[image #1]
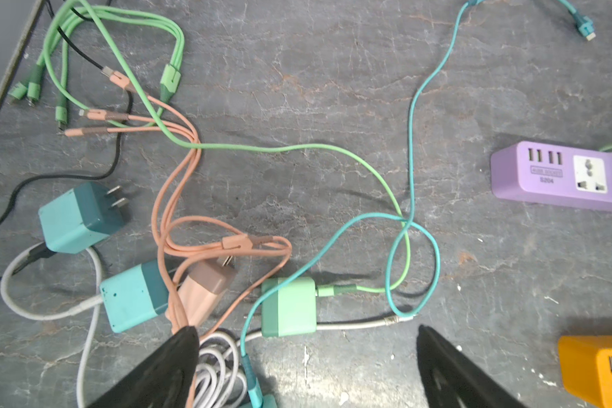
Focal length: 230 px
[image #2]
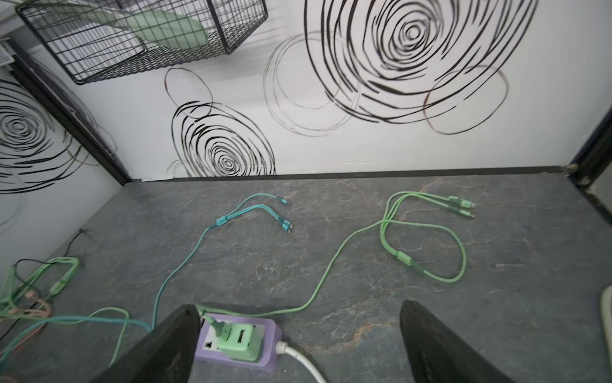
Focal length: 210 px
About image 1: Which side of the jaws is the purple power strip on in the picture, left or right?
right

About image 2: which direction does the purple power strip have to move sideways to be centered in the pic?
right

